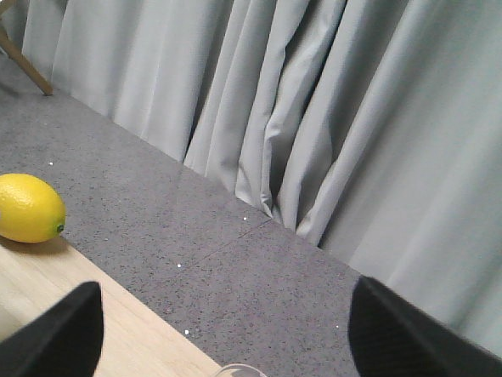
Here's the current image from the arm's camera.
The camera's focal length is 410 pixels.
Input: If the gripper is at the image centre, which way, left or right, must it move in the image to get away from the lemon?
Output: right
Input: If I pad the canvas so the lemon ends up centred, which side needs the extra padding, right or left?
Output: left
